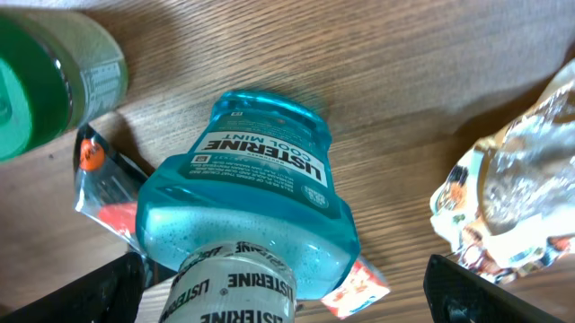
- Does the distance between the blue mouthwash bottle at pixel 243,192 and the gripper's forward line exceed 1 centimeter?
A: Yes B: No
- A: Yes
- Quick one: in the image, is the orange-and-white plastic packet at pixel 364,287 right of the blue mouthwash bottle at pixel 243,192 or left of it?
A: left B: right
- B: right
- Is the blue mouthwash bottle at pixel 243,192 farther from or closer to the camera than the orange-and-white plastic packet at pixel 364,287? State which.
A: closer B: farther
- A: closer
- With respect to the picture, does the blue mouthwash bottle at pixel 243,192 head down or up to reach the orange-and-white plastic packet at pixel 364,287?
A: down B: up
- A: down
